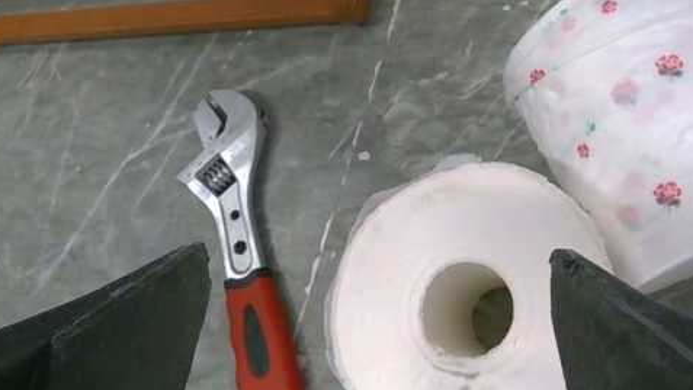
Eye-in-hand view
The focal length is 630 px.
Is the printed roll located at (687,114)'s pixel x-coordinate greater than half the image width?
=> yes
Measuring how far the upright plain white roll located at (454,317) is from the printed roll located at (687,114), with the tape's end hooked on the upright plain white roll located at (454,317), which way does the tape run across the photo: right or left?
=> right
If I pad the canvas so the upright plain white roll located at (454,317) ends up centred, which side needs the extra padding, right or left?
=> right
